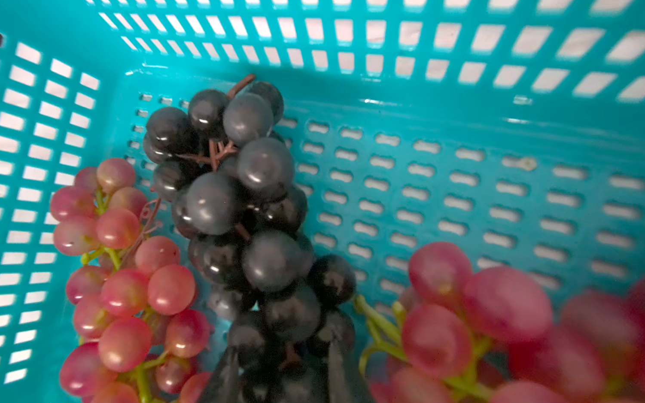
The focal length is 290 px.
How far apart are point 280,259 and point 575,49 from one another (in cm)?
9.7

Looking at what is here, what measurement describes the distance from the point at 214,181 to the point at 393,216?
2.86 inches

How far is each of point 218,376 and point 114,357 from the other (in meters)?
0.052

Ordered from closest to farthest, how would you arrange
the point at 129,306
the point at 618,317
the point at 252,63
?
the point at 618,317
the point at 129,306
the point at 252,63

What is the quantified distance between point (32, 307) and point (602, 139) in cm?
26.8

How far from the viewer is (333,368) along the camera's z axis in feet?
0.282

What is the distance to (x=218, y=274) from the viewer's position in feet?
0.309

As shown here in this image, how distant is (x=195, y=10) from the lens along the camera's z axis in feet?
0.350

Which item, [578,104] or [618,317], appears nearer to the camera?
[618,317]

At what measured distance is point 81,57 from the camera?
13.4 cm

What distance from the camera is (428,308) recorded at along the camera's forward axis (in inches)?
3.46

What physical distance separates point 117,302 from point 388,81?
0.134 metres

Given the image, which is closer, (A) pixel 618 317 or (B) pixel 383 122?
(A) pixel 618 317

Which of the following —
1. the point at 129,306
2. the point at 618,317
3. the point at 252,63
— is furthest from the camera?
the point at 252,63

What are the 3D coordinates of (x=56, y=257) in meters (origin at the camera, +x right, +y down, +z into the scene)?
(-0.154, 0.030, 0.145)

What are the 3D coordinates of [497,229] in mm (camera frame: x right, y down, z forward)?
(62, 10, 116)

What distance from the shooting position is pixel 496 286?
0.269 feet

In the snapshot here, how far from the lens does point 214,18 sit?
0.109 metres

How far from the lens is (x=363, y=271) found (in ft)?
0.404

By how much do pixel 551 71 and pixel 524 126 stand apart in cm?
2.3

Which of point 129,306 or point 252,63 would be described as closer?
point 129,306

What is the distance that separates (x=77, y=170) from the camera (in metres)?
0.145

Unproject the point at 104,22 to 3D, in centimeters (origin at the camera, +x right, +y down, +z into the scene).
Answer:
(-10.5, -8.1, 12.6)
